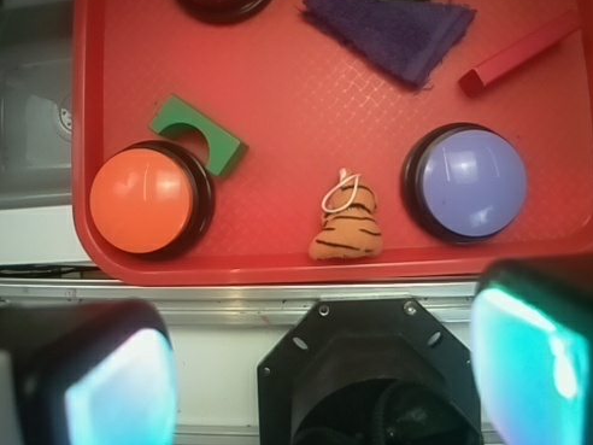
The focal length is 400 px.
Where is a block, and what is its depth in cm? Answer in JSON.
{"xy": [520, 57], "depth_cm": 28.0}
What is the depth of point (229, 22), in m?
0.31
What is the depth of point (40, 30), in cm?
30.9
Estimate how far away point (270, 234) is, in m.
0.30
